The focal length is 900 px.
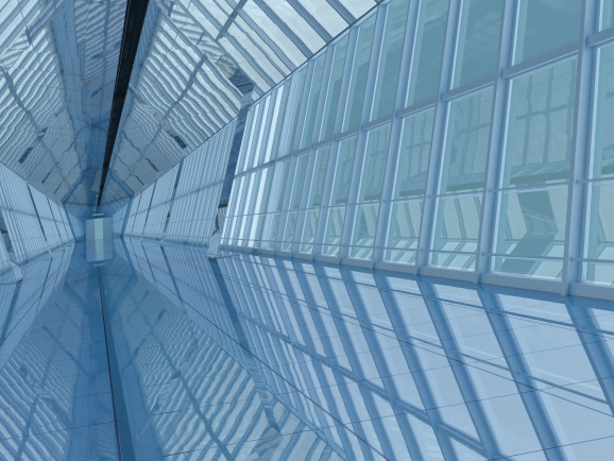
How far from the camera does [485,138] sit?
107 feet

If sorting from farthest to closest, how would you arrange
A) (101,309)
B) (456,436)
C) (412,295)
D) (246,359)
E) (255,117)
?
(255,117)
(101,309)
(412,295)
(246,359)
(456,436)

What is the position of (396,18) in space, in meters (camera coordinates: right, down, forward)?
(3.48, -7.84, 34.38)

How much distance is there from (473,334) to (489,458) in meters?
3.13

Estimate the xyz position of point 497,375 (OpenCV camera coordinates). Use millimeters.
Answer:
(1041, 738, 5438)

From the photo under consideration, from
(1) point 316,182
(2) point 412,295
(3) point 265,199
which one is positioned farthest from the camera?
(3) point 265,199

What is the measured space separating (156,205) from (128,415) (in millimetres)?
57105

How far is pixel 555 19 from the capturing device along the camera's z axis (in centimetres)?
3738

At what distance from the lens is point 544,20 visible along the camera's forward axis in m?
37.0

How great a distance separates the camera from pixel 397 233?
29958 millimetres

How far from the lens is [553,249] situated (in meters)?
34.4

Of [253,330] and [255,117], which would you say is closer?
[253,330]

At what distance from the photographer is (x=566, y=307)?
778 cm

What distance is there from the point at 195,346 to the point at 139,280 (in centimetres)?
1033

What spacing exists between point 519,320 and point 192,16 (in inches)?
277

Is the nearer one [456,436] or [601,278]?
[456,436]

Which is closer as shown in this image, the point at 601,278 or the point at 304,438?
the point at 304,438

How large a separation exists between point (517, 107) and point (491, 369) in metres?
29.8

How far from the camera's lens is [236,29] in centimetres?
1470

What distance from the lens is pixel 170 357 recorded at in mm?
7620

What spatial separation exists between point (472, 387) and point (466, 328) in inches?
82.2

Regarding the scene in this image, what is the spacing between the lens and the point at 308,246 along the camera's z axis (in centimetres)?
3322

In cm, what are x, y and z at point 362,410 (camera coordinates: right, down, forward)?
(28, 83, 499)
